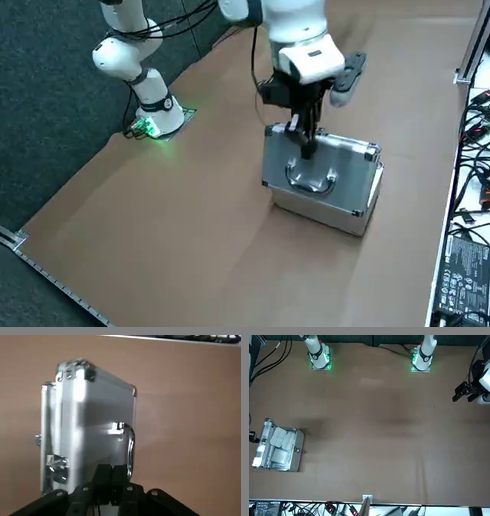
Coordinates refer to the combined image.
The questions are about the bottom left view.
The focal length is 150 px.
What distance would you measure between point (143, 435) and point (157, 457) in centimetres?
8.3

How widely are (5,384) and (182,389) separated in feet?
1.66

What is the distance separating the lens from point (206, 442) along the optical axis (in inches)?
18.19

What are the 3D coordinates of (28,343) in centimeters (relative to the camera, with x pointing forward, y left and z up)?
(39.5, 25.4, 22.9)

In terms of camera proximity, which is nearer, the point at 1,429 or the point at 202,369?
the point at 1,429

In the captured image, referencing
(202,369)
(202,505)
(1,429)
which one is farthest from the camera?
(202,505)

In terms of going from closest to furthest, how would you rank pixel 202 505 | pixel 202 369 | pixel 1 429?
1. pixel 1 429
2. pixel 202 369
3. pixel 202 505

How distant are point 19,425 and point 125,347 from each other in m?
0.38

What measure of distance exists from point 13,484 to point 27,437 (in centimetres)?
14.7

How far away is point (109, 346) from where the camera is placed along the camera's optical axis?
0.41 m

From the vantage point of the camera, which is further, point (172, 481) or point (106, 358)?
point (172, 481)

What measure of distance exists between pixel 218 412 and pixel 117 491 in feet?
1.55

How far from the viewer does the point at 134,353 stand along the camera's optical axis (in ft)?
1.38

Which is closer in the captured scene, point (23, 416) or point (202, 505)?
point (23, 416)

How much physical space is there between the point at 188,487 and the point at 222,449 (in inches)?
6.55

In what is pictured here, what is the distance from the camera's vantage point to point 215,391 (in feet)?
1.48

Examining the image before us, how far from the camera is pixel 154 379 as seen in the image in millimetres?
432

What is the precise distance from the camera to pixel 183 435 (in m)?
0.45

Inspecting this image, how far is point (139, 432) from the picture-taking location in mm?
441

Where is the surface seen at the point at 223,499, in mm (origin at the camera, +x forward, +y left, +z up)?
(484, -341, -242)

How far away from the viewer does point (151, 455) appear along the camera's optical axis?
449 mm

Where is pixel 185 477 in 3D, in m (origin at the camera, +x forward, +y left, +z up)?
(0.465, -0.204, -0.162)

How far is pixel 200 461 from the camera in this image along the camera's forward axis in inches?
18.32
